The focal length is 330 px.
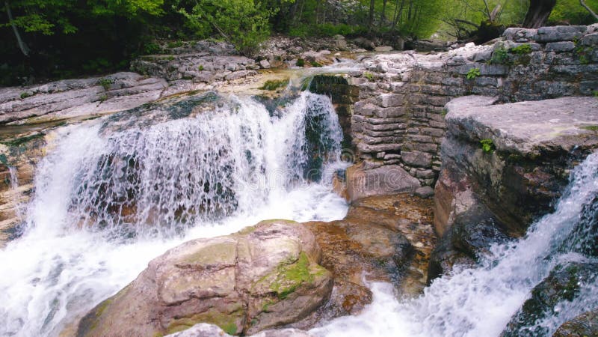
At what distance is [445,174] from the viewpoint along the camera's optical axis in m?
4.55

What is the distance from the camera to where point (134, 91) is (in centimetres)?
848

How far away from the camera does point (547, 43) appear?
4.44 meters

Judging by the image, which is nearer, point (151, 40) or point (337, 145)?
point (337, 145)

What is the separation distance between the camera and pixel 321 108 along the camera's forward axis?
7539 millimetres

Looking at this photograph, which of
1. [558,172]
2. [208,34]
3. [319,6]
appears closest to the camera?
[558,172]

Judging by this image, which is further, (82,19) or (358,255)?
(82,19)

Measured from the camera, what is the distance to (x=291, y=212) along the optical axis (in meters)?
6.38

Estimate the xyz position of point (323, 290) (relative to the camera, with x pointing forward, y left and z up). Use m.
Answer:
(3.73, -0.27, -1.38)

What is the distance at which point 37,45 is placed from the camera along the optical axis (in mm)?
9062

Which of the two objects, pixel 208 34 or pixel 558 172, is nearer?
pixel 558 172

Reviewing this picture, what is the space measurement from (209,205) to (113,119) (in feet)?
9.10

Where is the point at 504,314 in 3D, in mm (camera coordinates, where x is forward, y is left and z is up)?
(2711, -1686, -1195)

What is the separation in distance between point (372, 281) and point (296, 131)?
407 cm

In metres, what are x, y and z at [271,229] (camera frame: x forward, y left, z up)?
(4.20, 0.35, -0.77)

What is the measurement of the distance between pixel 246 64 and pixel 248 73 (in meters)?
0.54

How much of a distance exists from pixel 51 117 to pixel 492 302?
29.0ft

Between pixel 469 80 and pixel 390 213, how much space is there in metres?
2.43

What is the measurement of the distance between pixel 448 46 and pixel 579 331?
16435mm

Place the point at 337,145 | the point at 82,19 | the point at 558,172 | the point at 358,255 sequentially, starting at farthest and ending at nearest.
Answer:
the point at 82,19 → the point at 337,145 → the point at 358,255 → the point at 558,172

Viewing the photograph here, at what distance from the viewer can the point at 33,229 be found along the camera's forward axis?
5625mm

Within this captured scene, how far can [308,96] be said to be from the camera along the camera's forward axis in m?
7.60

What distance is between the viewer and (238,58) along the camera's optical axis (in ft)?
33.0
